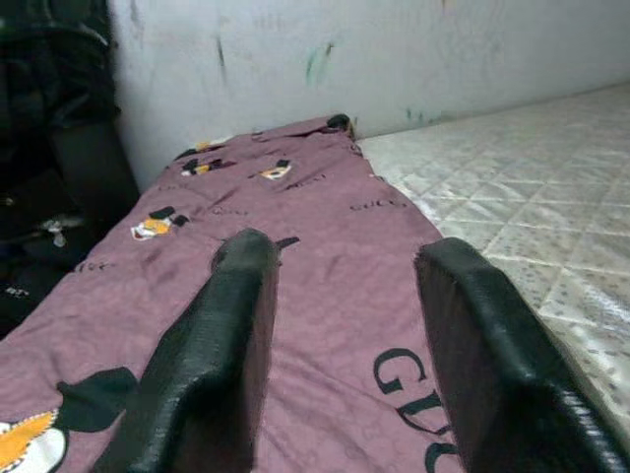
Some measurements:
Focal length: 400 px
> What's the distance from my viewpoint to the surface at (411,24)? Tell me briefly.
Close to 1.297m.
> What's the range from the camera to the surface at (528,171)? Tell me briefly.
Depth: 0.781m.
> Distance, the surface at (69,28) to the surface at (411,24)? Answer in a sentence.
They're about 0.982m apart.
